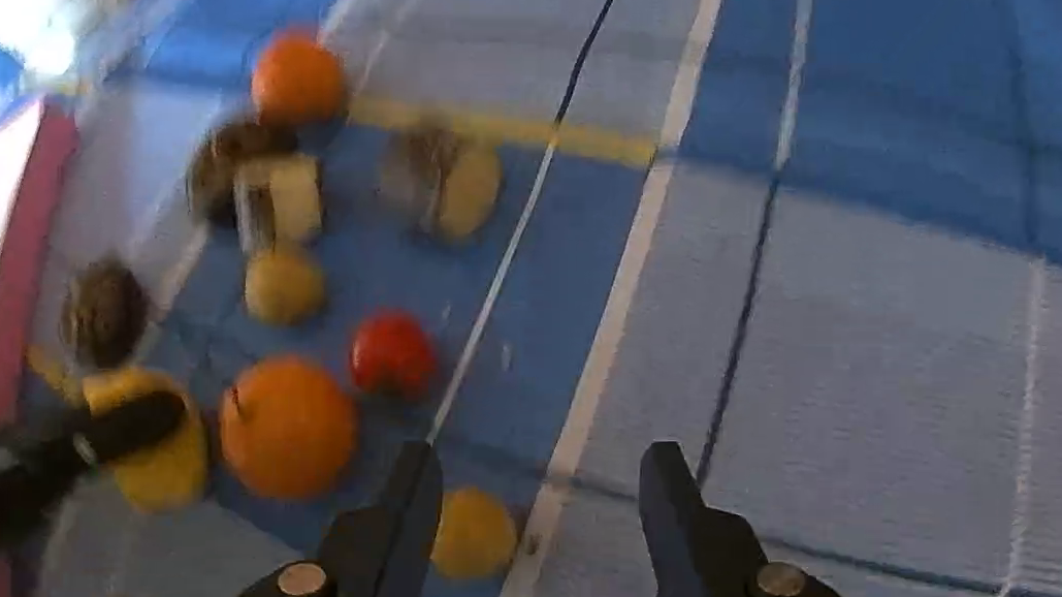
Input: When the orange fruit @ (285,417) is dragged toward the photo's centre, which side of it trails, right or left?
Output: Left
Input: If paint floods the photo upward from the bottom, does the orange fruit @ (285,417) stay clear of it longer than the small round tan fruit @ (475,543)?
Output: Yes
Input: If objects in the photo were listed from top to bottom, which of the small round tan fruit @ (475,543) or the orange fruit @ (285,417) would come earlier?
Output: The orange fruit
